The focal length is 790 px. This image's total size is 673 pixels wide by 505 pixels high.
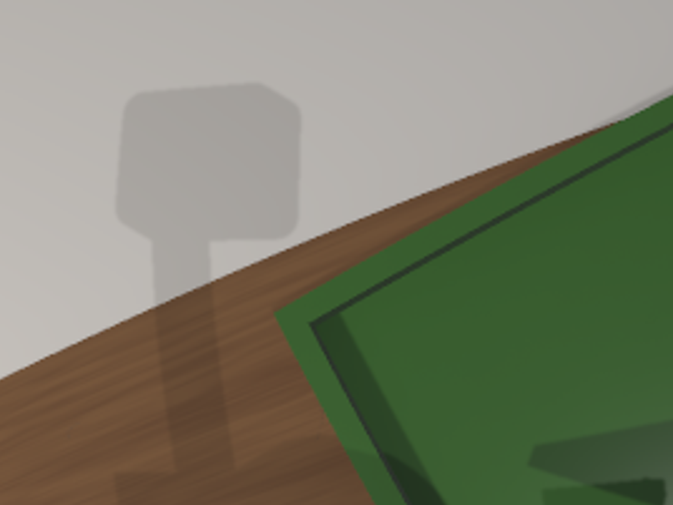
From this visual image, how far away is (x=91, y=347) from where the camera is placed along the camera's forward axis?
0.218m

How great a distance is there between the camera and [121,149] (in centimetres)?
23.1

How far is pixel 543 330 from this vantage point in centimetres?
19.0

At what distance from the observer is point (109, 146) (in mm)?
232

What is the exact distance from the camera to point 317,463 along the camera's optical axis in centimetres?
19.8

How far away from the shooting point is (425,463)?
0.621ft

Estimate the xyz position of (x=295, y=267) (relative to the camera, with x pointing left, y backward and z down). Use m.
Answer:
(0.011, -0.210, 0.004)

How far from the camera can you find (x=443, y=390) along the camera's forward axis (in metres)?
0.192

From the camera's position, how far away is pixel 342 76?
0.722 ft

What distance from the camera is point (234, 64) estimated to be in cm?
22.8
